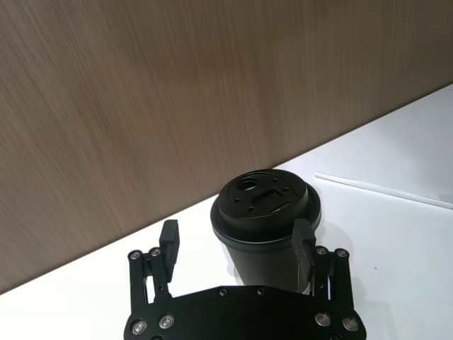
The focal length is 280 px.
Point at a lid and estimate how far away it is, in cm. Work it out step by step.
Position in the image: (255, 210)
Edge pixels: (212, 220), (318, 199)
Size in the image = √((318 − 212)² + (220 − 199)²) = 108 px
True size ≈ 8.1 cm
Depth = focal length × true size / size in the image = 280 × 8.1 / 108 = 21.0 cm
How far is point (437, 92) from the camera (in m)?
0.573
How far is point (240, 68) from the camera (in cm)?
37.0
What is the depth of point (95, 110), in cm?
31.4
